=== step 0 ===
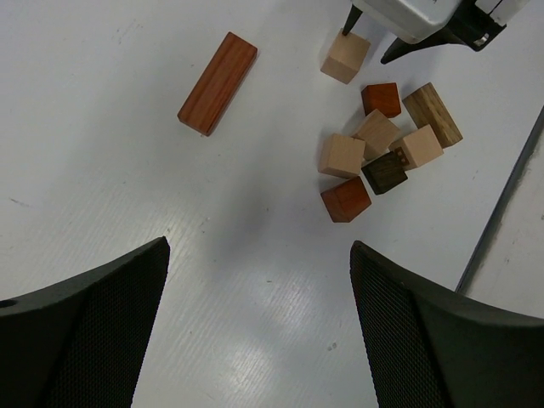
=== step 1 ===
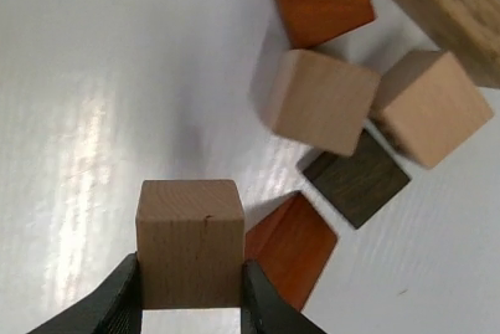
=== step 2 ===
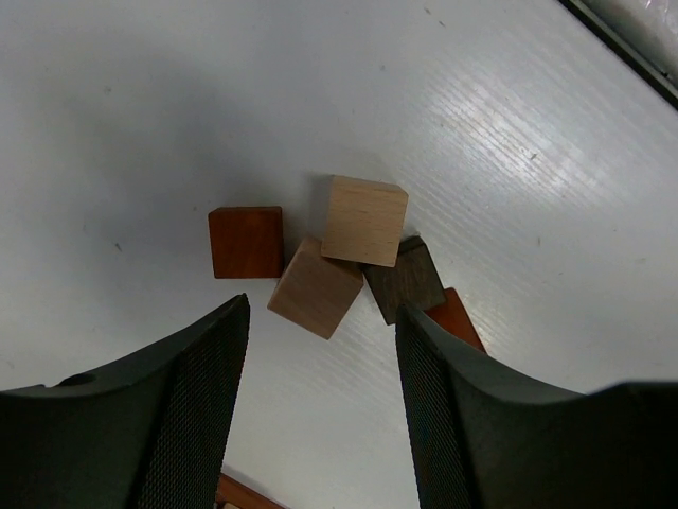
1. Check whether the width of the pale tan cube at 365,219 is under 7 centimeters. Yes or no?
yes
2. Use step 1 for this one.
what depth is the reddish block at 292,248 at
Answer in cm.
19.1 centimeters or so.
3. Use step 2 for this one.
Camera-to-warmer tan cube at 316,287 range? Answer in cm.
Roughly 16.8 centimeters from the viewpoint.
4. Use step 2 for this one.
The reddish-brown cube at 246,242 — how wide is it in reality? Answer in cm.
Best guess: 3.1 centimeters.
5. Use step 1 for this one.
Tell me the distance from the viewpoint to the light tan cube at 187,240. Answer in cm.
Approximately 12.8 centimeters.
